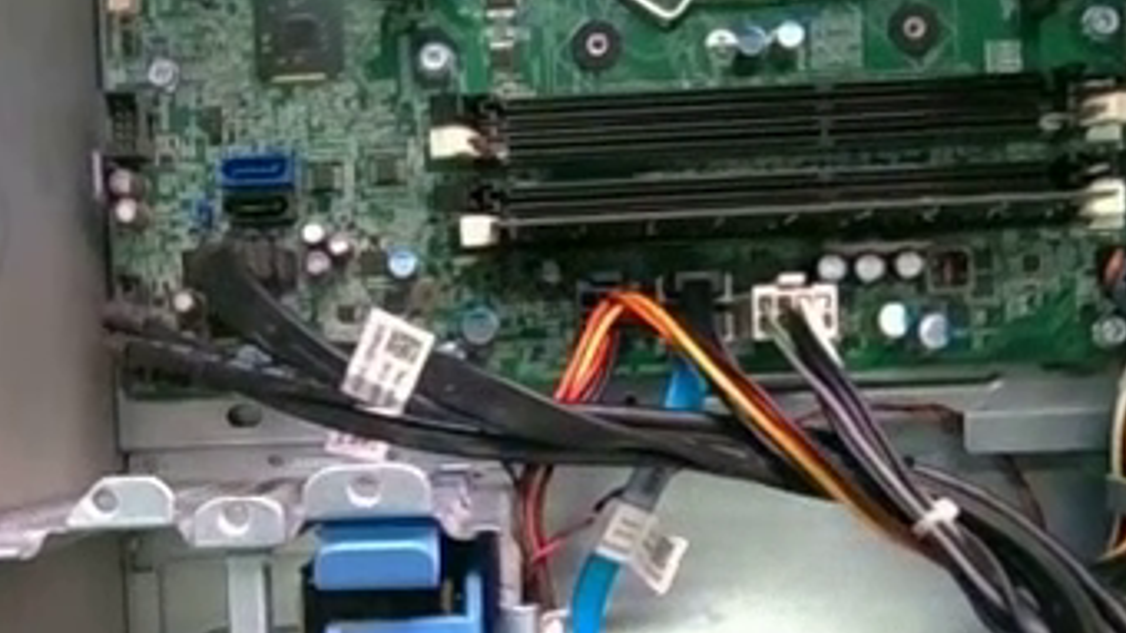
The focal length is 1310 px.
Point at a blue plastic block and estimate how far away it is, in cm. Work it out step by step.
Position in the image: (369, 555)
Opposite edges: (316, 556), (438, 556)
Span in the image = 438 - 316 = 122 px
Physical span ≈ 1.6 cm
Depth = focal length · physical span / span in the image = 1310 · 1.6 / 122 = 17.2 cm
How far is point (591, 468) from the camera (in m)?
0.280
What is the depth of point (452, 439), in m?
0.259
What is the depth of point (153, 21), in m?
0.316
